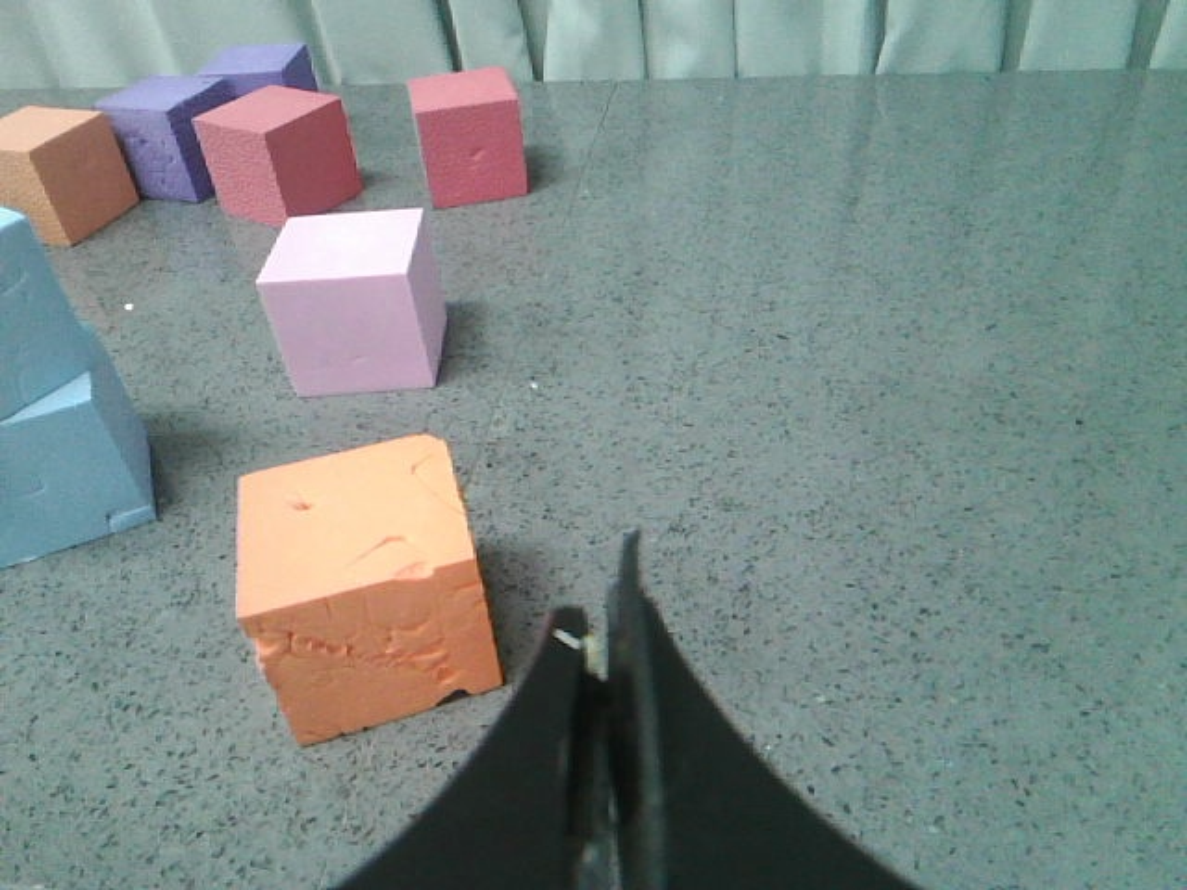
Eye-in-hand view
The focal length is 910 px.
<question>3 centimeters wide hole, the block @ (360, 601) pass or not</question>
<answer>No.</answer>
